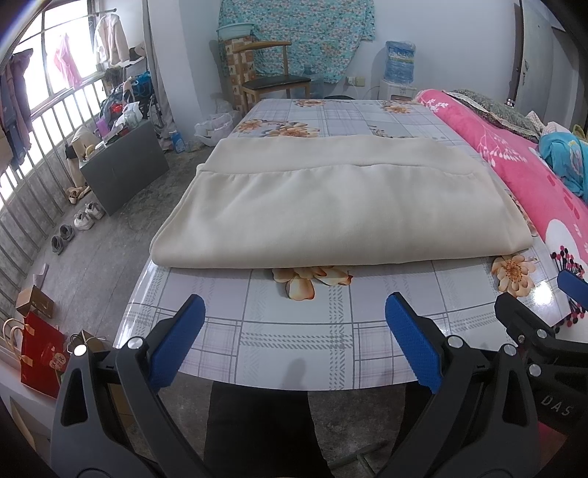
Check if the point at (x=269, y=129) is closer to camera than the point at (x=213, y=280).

No

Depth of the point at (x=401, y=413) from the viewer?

0.460 m

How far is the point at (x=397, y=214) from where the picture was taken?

0.202 m

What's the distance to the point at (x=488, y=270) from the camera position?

0.200 m

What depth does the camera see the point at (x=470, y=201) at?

0.219 m

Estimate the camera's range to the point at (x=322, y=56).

1.502 m

